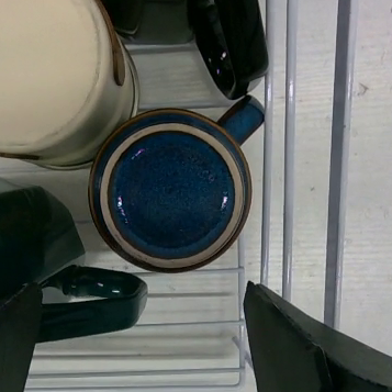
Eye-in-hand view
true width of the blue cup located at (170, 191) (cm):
6.0
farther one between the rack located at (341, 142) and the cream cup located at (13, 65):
rack
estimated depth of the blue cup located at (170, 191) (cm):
15.2
